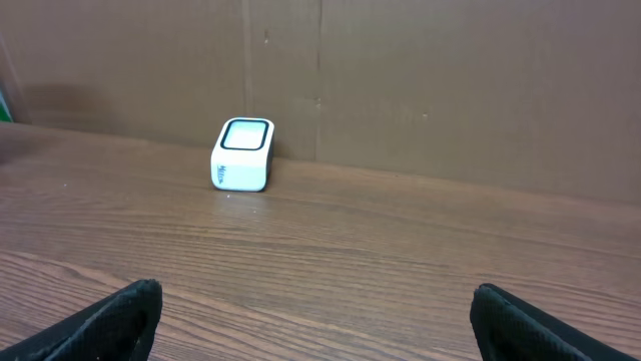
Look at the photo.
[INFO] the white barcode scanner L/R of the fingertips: Left.
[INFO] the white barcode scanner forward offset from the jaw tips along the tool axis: 16.4 inches.
